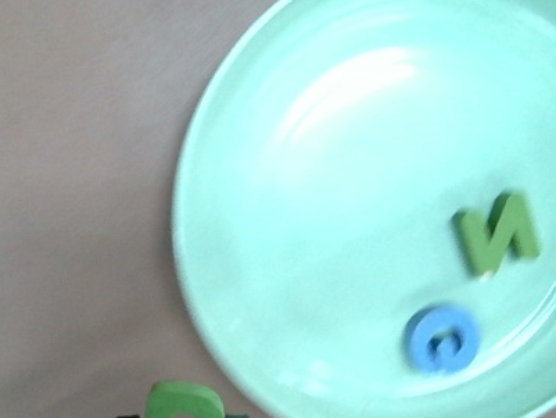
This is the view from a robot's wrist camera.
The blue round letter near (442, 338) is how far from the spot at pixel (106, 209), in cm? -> 15.6cm
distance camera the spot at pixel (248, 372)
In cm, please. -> 21.5cm
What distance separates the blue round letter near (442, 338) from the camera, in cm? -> 24.2cm
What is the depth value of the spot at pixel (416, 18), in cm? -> 22.2cm
